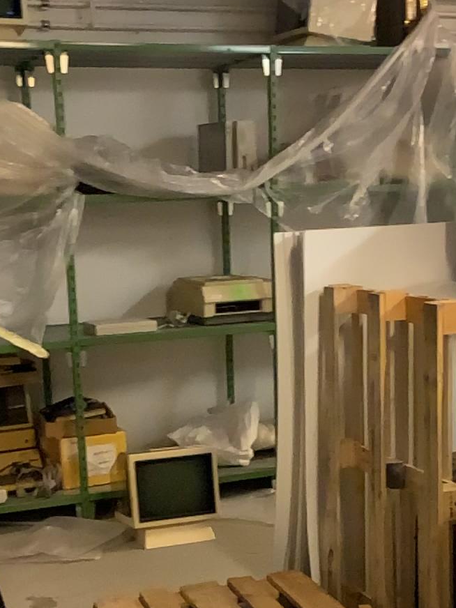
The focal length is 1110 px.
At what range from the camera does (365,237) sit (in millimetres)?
4033

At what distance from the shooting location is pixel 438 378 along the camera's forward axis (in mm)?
3552

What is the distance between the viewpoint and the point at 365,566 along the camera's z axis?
385 cm

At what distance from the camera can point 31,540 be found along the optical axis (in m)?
4.85

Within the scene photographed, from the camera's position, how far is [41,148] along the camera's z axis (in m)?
5.06

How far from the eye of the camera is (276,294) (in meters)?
4.04

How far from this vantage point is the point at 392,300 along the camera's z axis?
3596mm

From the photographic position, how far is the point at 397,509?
3.67m

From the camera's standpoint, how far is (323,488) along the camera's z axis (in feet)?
13.5
